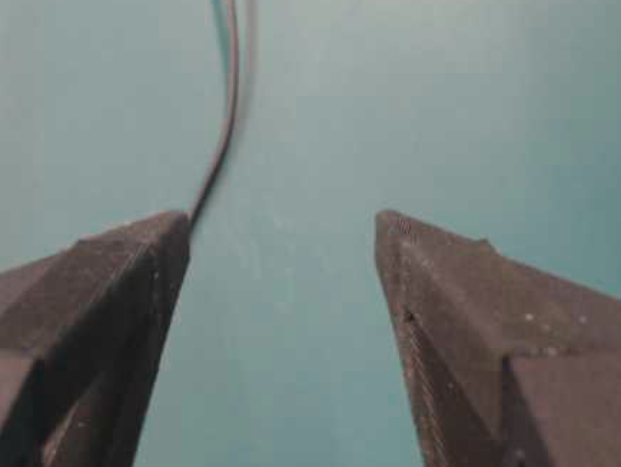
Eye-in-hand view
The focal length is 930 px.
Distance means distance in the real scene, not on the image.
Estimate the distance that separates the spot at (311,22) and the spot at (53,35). Roughly 0.104 m.
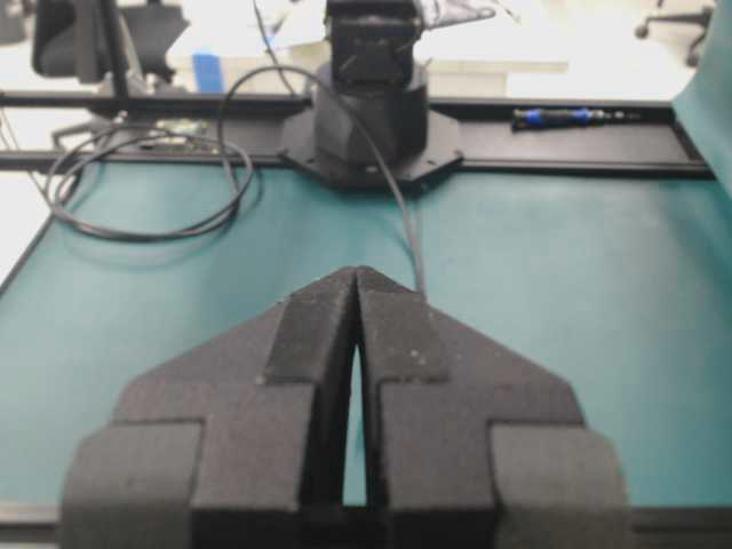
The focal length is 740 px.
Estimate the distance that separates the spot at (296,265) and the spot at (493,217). Roughly 0.178 m.
